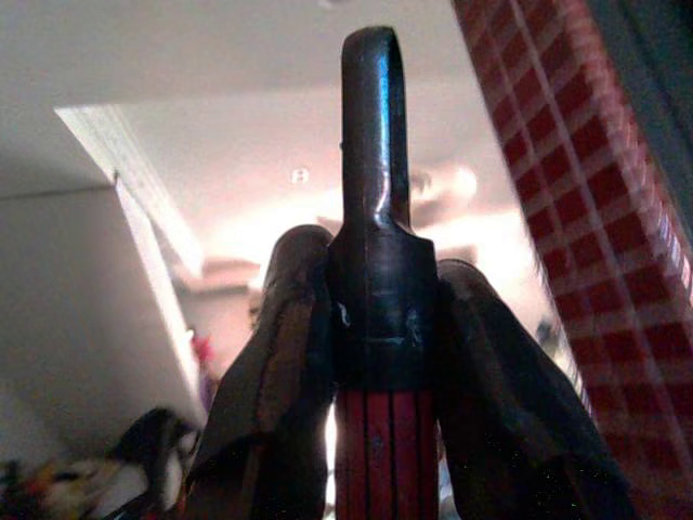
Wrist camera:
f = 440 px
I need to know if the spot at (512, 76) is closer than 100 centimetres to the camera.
yes

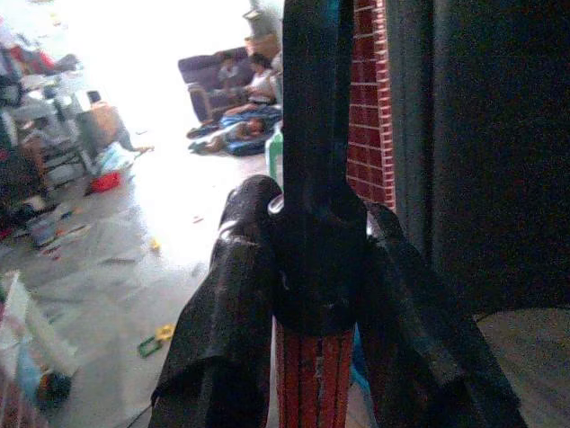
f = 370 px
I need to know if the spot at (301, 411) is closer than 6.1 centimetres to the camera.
no

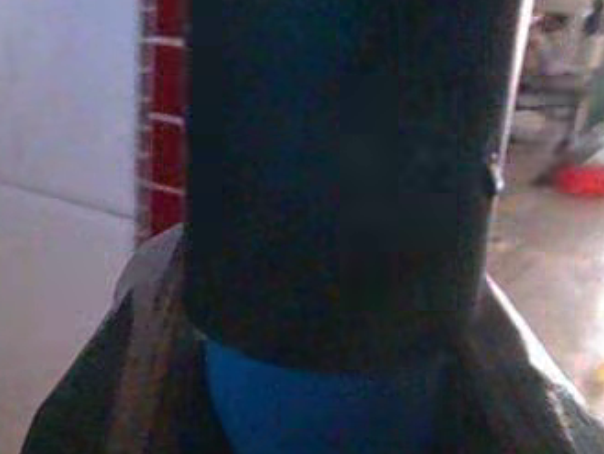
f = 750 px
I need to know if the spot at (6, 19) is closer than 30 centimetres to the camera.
no

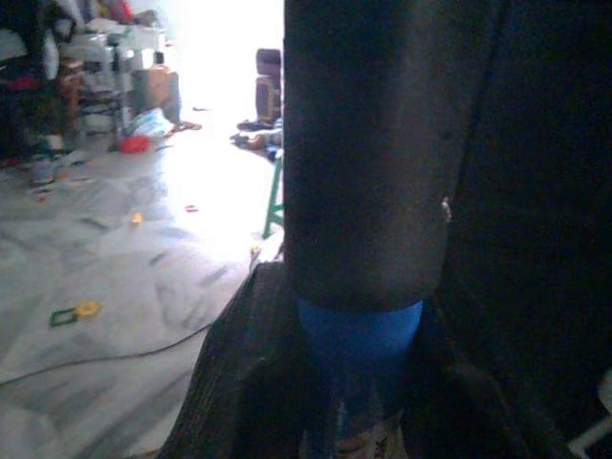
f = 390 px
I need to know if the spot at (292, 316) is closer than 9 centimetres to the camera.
yes

